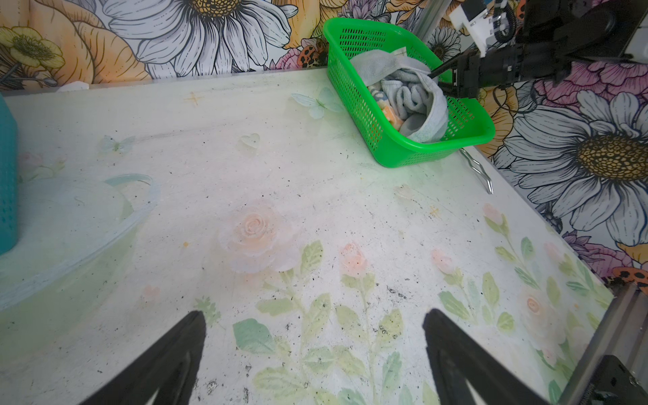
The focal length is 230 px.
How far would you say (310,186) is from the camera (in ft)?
1.27

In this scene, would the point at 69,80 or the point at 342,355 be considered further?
the point at 69,80

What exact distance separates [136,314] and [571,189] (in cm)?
81.5

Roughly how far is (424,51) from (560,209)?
1.541 ft

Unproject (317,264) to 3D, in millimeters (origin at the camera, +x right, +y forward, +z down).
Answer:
(2, 323, 92)

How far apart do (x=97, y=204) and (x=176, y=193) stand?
0.293ft

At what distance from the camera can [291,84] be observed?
0.51 m

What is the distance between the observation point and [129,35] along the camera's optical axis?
0.38 metres

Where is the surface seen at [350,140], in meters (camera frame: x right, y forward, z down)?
(0.070, 0.469, -0.106)

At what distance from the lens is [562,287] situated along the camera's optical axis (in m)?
0.41

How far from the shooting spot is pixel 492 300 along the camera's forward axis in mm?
362

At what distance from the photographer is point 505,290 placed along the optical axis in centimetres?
37.8

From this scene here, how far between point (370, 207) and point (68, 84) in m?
0.55

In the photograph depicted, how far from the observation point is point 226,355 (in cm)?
24.9

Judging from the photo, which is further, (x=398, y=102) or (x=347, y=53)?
(x=347, y=53)

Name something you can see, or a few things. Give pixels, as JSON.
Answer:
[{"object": "clear shallow dish", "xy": [70, 227]}]

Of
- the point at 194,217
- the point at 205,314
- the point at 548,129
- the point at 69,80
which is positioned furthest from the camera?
the point at 548,129

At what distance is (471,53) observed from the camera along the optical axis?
0.40 metres
